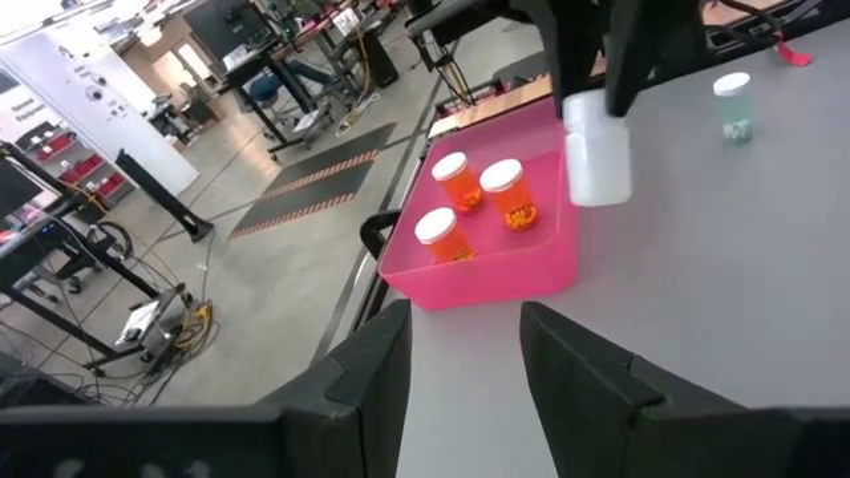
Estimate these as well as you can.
How far is the round cap at (731, 85) from the fingertips, broken down into sideways, up-down and forward-back?
Right by 0.252 metres / up by 0.058 metres / forward by 0.300 metres.

L/R offset to the pink bin at (523, 266) from the tips?
Right by 0.069 metres.

With respect to the gripper, is the white cap at (500, 177) located on the left or on the right?
Right.

Robot, how far forward along the tool axis is the pink bin at (523, 266) from your fingertips?
Approximately 0.240 metres.

